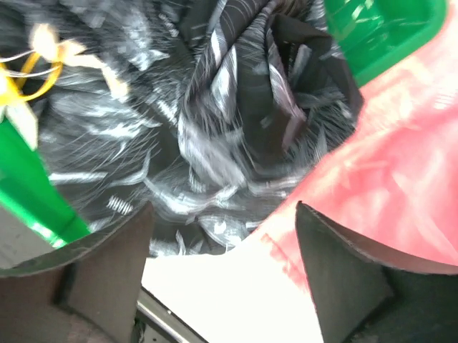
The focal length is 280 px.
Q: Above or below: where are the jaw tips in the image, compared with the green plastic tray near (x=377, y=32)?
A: Below.
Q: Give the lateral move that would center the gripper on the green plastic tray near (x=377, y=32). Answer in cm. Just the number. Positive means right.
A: 13
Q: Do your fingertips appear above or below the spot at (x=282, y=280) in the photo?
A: Above.
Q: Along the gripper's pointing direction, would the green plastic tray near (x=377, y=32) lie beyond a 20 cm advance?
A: No.
